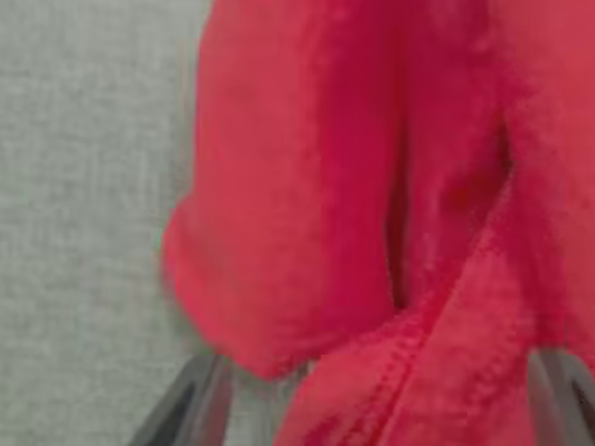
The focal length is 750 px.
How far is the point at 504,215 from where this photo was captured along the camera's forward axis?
135 mm

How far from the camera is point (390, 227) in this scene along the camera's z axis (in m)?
0.14

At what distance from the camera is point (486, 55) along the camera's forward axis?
13.7 cm

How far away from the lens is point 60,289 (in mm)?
155

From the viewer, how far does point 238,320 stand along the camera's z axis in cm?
13.7

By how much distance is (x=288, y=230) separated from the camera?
0.13 m

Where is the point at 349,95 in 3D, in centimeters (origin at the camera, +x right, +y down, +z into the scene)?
(1.0, -2.3, 13.9)

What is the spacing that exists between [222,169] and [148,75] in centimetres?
8.6

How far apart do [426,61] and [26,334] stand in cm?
9.3

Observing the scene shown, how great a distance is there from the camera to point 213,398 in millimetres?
96

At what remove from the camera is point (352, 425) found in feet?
0.40

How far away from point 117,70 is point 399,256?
0.348 feet

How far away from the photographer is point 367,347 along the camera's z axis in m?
0.13

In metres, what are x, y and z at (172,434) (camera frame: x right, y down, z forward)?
(-0.015, 0.026, 0.090)

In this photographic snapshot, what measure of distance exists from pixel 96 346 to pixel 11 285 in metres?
0.02

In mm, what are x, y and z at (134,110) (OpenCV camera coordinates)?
(-41, -28, 200)

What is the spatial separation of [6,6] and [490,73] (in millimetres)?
149
